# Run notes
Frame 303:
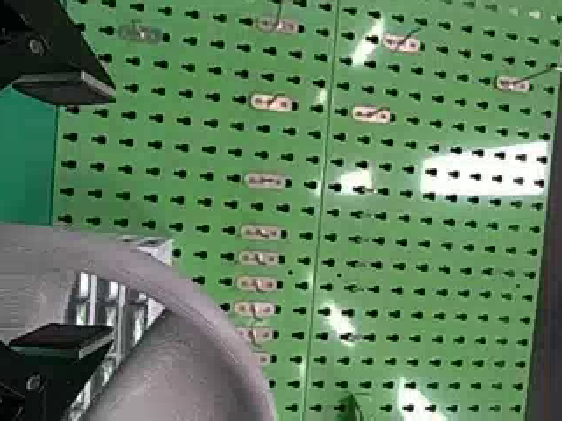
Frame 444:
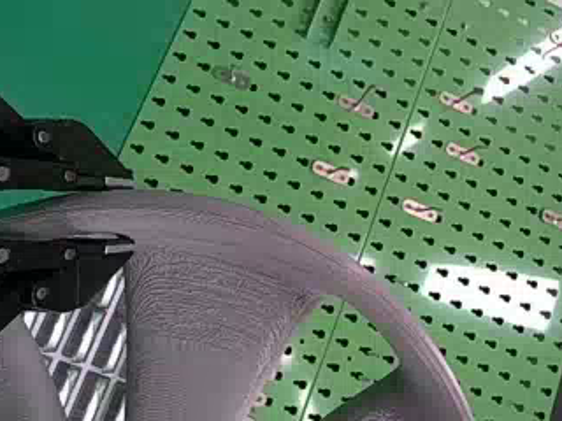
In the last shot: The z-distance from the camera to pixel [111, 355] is 521mm.
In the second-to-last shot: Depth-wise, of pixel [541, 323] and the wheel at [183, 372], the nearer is the wheel at [183, 372].
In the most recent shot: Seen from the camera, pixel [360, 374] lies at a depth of 723mm.
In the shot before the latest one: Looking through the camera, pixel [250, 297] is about 725mm away.
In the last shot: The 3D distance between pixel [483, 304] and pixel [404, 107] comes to 430mm.
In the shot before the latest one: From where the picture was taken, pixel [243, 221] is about 718mm away.
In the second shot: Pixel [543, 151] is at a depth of 806mm.
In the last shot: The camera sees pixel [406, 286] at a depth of 742mm.
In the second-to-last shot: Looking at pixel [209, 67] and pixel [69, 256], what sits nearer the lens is pixel [69, 256].
